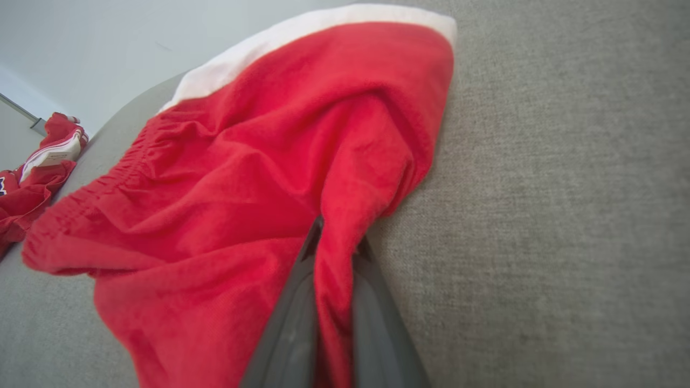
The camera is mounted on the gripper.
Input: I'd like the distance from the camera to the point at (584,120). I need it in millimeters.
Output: around 90 mm
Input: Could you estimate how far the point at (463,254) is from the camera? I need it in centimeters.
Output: around 8.4 cm
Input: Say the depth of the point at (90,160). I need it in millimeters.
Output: around 301 mm
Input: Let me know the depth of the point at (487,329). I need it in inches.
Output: around 2.8 in
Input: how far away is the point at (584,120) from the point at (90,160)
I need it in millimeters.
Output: around 437 mm
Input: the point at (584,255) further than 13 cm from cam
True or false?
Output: false
